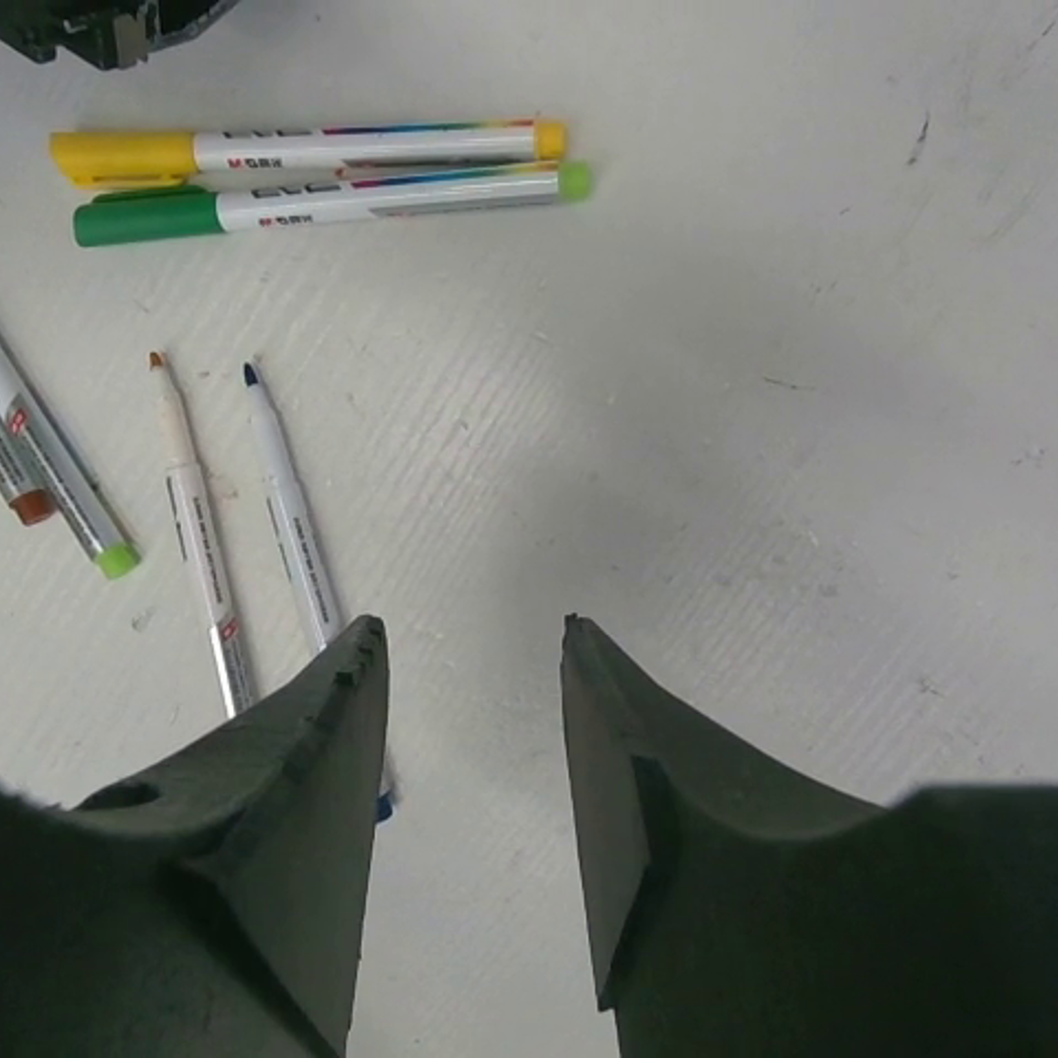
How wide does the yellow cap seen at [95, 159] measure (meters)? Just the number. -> 0.014
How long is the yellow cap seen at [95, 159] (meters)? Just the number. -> 0.040
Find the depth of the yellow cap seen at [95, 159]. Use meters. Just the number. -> 0.232
